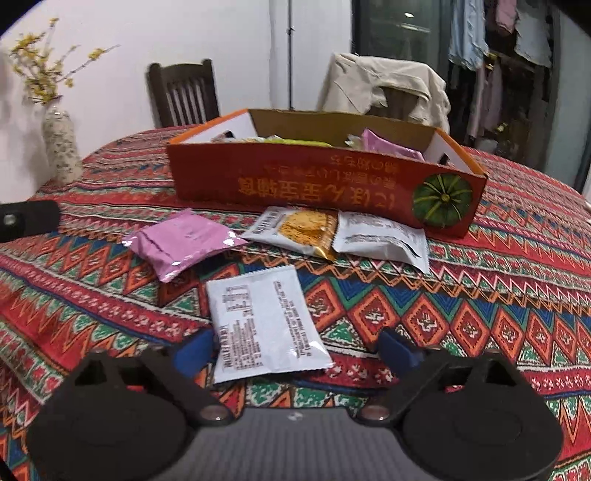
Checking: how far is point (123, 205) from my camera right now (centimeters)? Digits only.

29.6

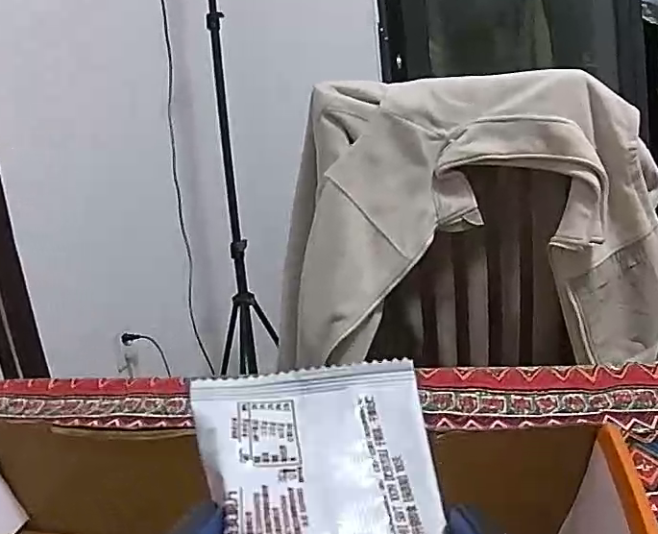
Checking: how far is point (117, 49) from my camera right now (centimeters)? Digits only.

151.0

